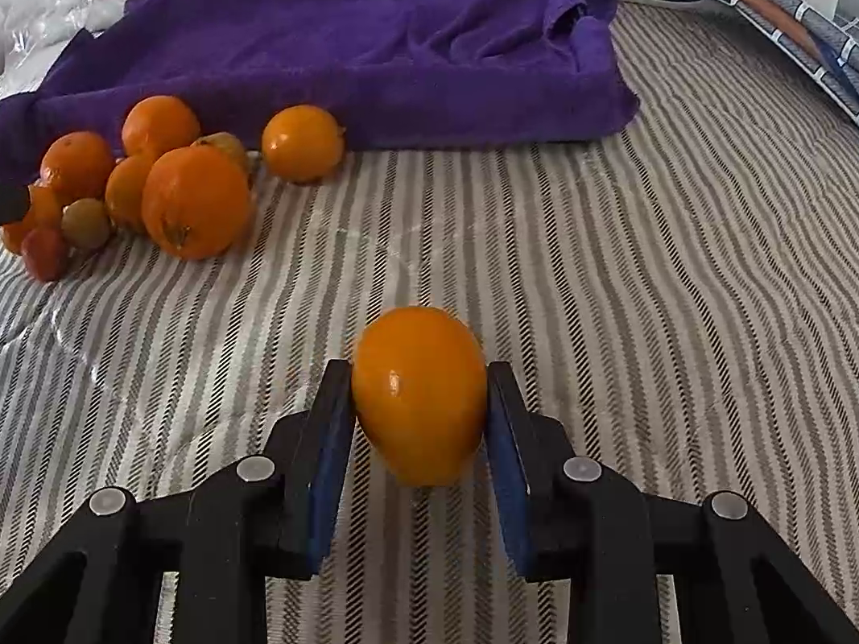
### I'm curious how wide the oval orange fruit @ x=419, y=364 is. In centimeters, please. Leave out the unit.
3

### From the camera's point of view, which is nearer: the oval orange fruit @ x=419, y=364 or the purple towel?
oval orange fruit

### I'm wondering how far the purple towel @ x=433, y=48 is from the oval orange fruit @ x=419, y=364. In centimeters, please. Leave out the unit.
22

